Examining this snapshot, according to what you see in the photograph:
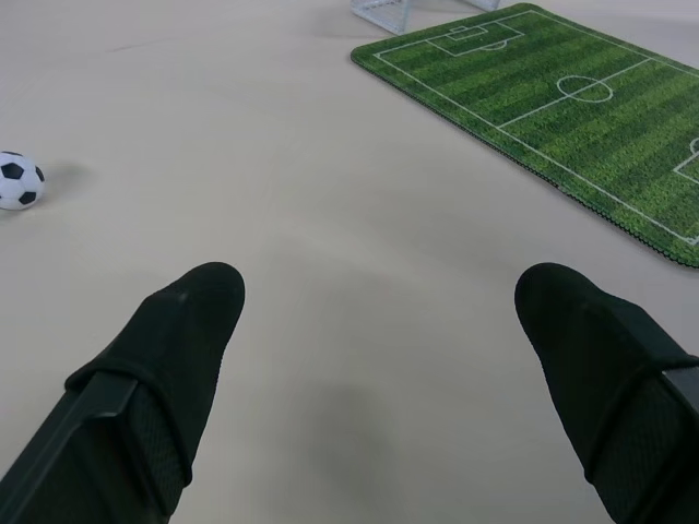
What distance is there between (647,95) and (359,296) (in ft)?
0.798

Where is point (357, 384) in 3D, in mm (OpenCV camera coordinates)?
(2, 35, 125)

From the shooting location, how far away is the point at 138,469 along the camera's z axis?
0.062 meters

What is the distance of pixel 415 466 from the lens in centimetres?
11.1

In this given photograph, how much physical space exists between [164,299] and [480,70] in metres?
0.266

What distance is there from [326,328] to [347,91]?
164 millimetres

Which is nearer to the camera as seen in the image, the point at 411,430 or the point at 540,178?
the point at 411,430

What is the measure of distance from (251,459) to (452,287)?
0.279ft

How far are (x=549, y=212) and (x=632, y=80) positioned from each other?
168mm

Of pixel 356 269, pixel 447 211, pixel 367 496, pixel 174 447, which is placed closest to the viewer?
pixel 174 447

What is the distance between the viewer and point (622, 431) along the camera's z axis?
2.64 inches

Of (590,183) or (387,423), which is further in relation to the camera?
(590,183)

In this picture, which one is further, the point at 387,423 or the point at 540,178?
the point at 540,178

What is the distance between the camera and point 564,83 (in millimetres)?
269

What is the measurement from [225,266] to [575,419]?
0.261ft

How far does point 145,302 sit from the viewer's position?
0.075 meters

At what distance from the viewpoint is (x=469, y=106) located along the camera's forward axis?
0.242 metres

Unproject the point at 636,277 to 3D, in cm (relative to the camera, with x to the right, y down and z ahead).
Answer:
(10.8, 0.5, 16.0)

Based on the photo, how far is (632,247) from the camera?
0.171 metres

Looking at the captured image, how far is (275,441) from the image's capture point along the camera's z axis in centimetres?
11.3

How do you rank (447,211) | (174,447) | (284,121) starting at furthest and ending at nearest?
(284,121) → (447,211) → (174,447)

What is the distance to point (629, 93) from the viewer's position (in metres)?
0.264

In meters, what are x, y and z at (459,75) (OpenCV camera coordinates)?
(0.069, -0.118, 0.268)
